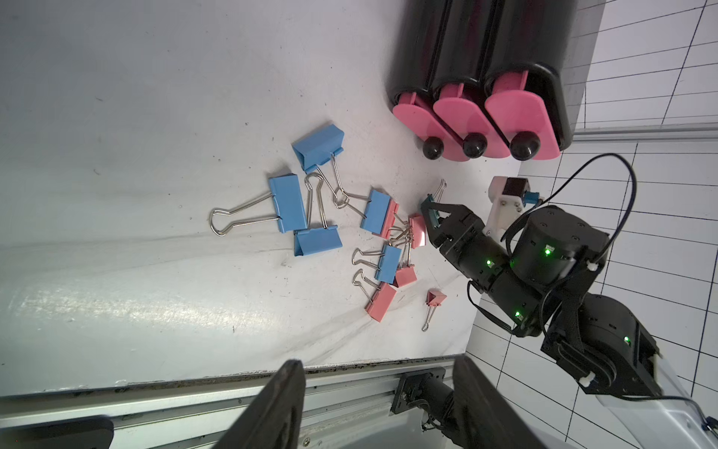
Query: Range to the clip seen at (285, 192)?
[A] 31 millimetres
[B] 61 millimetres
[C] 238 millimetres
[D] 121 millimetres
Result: [C]
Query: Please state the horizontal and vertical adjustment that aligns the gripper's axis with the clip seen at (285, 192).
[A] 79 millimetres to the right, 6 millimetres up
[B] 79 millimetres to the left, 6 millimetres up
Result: [B]
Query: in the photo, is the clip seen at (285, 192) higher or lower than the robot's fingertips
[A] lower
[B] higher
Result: [B]
